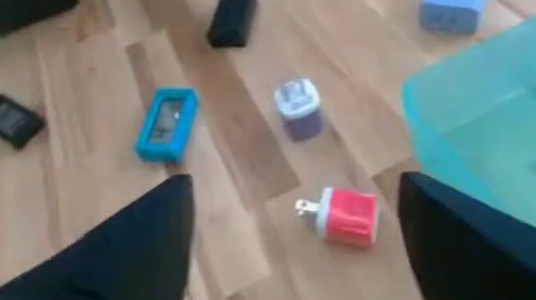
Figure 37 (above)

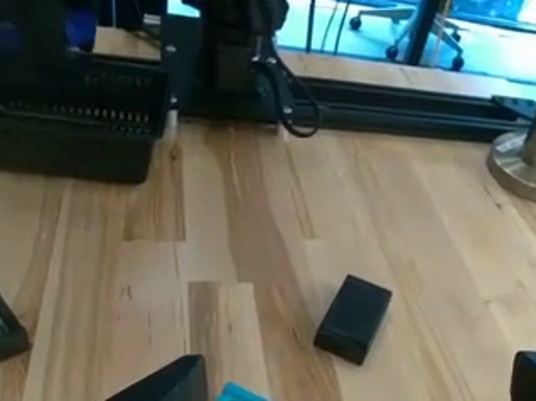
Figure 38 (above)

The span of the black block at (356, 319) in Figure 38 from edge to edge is 3.5 cm.
